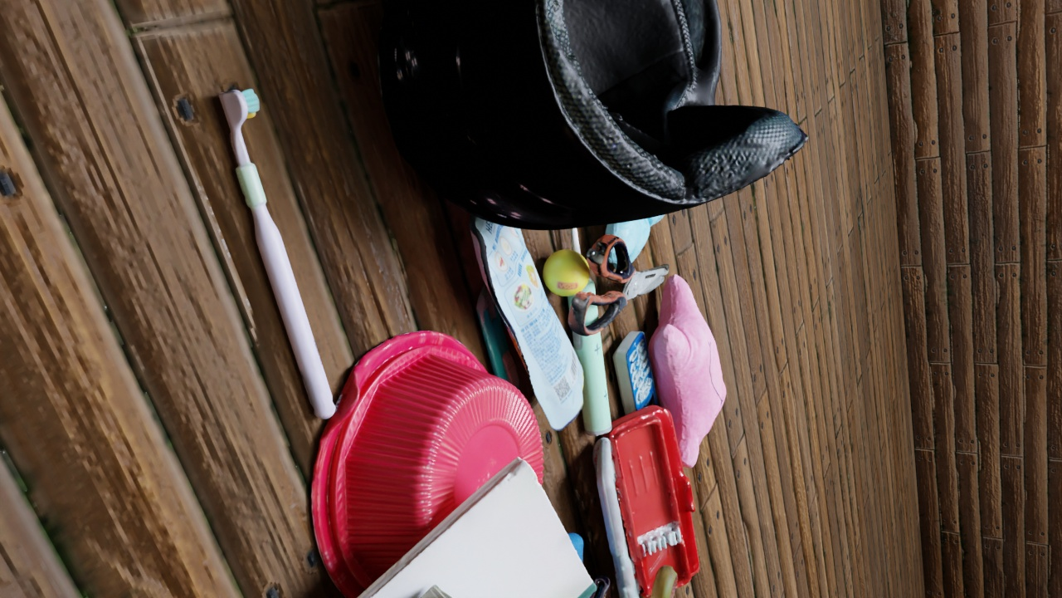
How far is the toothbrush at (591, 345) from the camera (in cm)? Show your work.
Edges: (572, 229), (599, 435)
True size across the line of sight ~ 18.8 cm
Size in the image = sqrt((599 - 572)**2 + (435 - 229)**2) = 208 px
Focal length ~ 760 px
Depth = focal length * true size / size in the image = 760 * 18.8 / 208 = 68.7 cm
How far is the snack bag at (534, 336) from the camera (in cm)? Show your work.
Edges: (479, 218), (570, 422)
True size across the line of sight ~ 17.4 cm
Size in the image = sqrt((570 - 479)**2 + (422 - 218)**2) = 223 px
Depth = focal length * true size / size in the image = 760 * 17.4 / 223 = 59.3 cm
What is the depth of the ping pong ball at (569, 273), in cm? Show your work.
Edges: (542, 273), (590, 273)
True size across the line of sight ~ 4.1 cm
Size in the image = 590 - 542 = 48 px
Depth = focal length * true size / size in the image = 760 * 4.1 / 48 = 64.9 cm
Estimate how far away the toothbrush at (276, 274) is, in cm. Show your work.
Edges: (235, 89), (318, 418)
True size across the line of sight ~ 18.8 cm
Size in the image = sqrt((318 - 235)**2 + (418 - 89)**2) = 339 px
Depth = focal length * true size / size in the image = 760 * 18.8 / 339 = 42.1 cm
